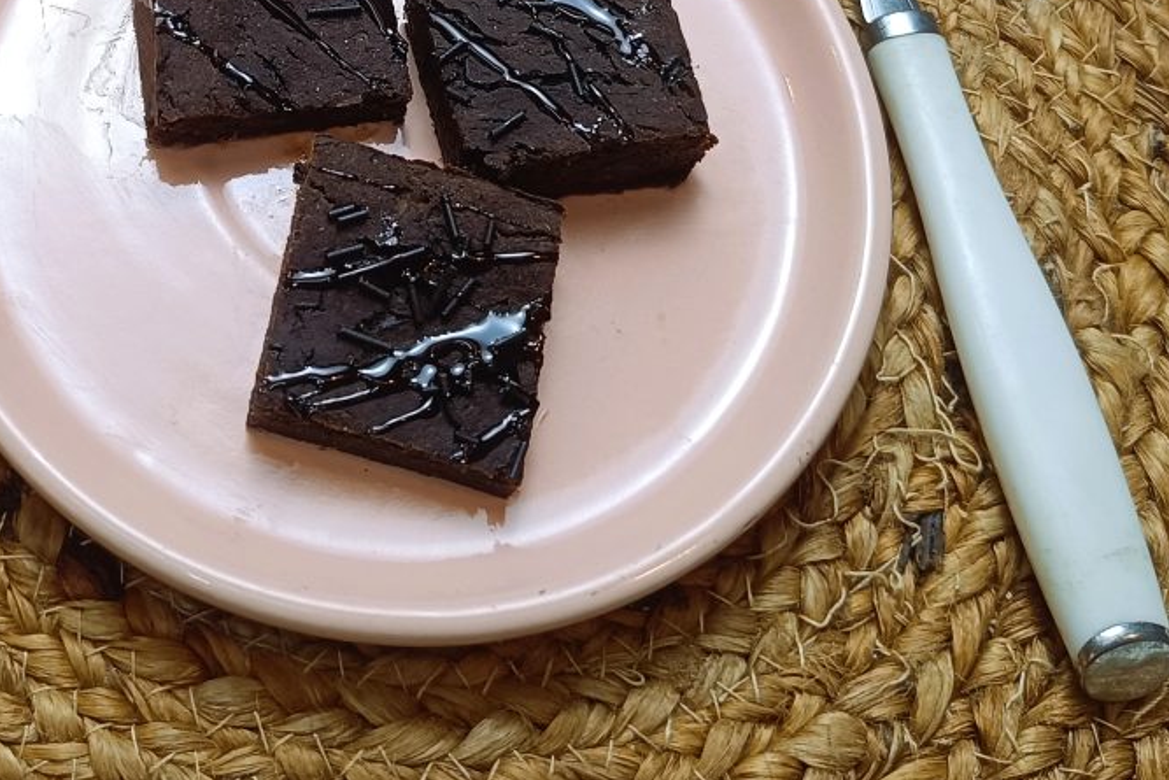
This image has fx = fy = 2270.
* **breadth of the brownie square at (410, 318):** 5 cm
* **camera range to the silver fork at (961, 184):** 40 cm
